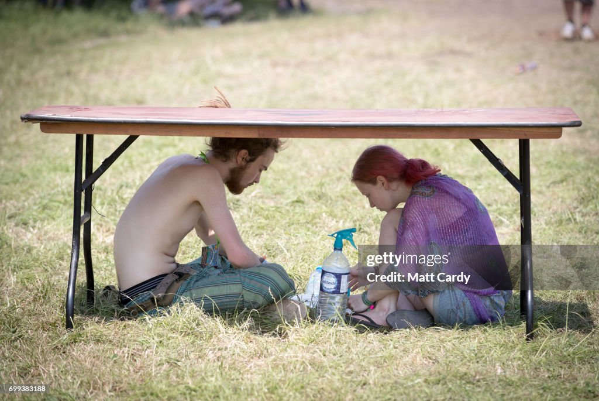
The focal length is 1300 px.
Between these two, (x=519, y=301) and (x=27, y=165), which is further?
(x=27, y=165)

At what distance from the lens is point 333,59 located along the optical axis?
63.1 feet

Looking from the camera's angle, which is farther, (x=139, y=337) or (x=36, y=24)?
(x=36, y=24)

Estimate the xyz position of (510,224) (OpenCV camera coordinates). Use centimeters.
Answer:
(136, 16, 841)

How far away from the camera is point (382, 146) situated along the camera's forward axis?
229 inches

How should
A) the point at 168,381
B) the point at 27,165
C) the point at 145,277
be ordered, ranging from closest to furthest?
the point at 168,381
the point at 145,277
the point at 27,165

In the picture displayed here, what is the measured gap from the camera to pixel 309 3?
1283 inches

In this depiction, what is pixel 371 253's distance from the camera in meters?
7.25

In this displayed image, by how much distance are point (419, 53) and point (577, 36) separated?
2.93 meters

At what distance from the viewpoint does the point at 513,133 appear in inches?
197

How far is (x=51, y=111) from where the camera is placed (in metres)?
5.45

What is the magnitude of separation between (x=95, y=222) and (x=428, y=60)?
35.1 ft

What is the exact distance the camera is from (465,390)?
183 inches

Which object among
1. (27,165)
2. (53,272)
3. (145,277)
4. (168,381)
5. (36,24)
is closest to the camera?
(168,381)

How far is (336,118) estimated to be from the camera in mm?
5187

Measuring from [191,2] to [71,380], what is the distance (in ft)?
75.6

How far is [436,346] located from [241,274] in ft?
3.28

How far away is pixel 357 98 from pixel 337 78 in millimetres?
1987

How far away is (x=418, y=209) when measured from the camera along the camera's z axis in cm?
558

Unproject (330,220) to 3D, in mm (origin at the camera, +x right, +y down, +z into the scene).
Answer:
(205, 130, 8500)

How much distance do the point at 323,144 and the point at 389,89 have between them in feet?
12.0

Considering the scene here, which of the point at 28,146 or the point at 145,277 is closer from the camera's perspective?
the point at 145,277

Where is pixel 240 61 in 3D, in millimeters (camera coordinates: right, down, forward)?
(-851, -2015, 18797)
